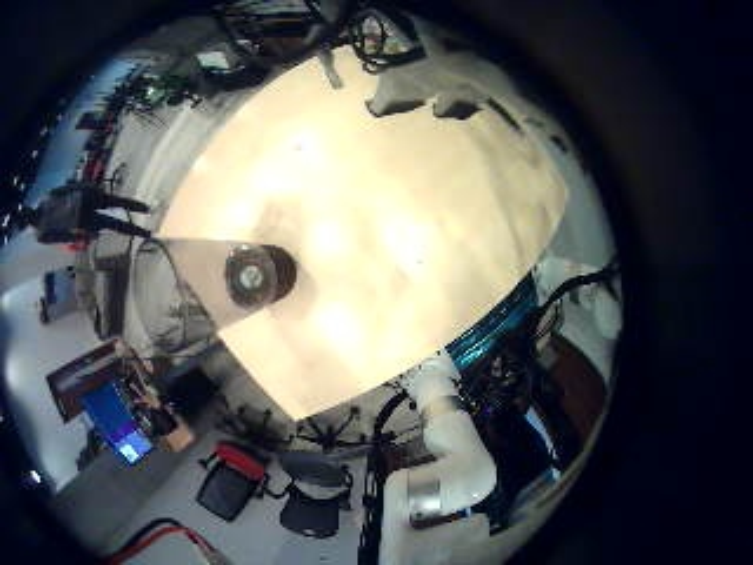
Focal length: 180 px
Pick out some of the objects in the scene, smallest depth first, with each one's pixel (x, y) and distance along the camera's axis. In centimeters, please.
1. black cylindrical object: [257, 276], 22.3 cm
2. black office chair: [328, 439], 131.0 cm

